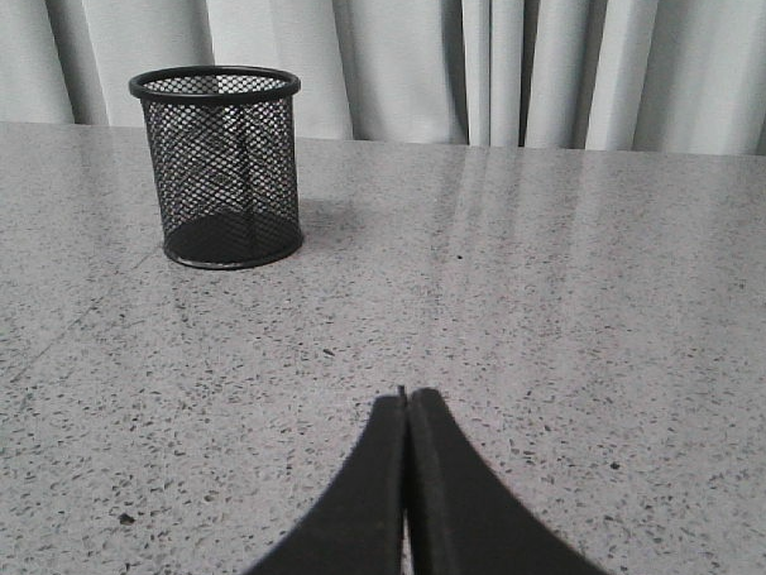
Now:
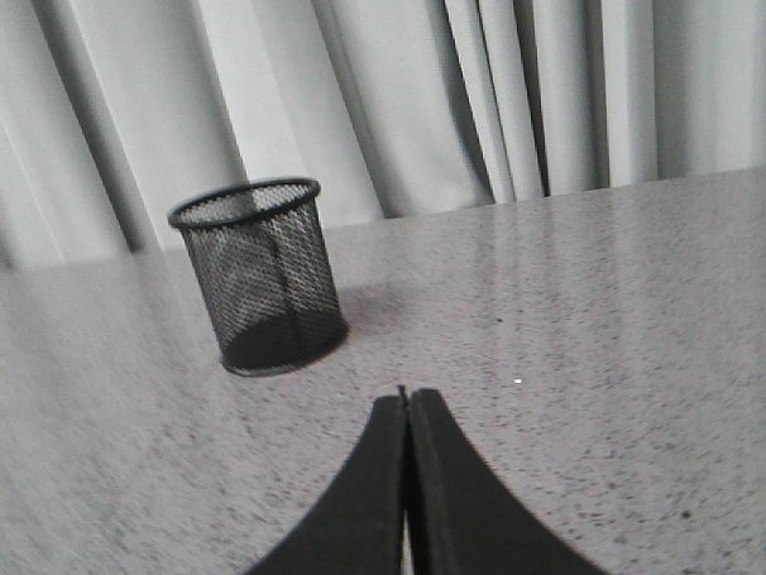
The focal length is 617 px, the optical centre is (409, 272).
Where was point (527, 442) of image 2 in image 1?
[471, 376]
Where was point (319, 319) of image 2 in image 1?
[275, 223]
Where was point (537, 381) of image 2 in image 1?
[489, 320]
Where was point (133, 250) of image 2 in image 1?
[79, 123]
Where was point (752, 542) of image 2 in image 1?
[673, 501]
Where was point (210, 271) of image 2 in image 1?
[167, 149]
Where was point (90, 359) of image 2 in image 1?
[18, 221]
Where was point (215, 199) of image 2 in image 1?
[184, 77]
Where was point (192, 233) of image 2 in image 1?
[154, 107]
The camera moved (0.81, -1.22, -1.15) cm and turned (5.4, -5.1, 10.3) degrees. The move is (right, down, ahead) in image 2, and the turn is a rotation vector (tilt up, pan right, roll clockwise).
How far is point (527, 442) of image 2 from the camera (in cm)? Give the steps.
Match in image 1: (471, 376)
Lens distortion: small
Without the rotation = (471, 376) rotated by (-5.4, 5.1, -10.3) degrees = (552, 420)
Parallax in x = 552 − 527 = 25 px
Pixels from centre = 552 − 409 = 143 px
Depth = (focal length × move right − pixels from centre × move ahead) / parallax = (617 × 0.81 − 143 × (-1.15)) / 25 = (499.77 − (-164.45)) / 25 = 664.22 / 25 = 26.6 cm
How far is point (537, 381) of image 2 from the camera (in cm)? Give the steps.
Match in image 1: (489, 320)
Lens distortion: small
Without the rotation = (489, 320) rotated by (-5.4, 5.1, -10.3) degrees = (559, 360)
Parallax in x = 559 − 537 = 22 px
Pixels from centre = 559 − 409 = 150 px
Depth = (focal length × move right − pixels from centre × move ahead) / parallax = (617 × 0.81 − 150 × (-1.15)) / 22 = (499.77 − (-172.5)) / 22 = 672.27 / 22 = 30.6 cm
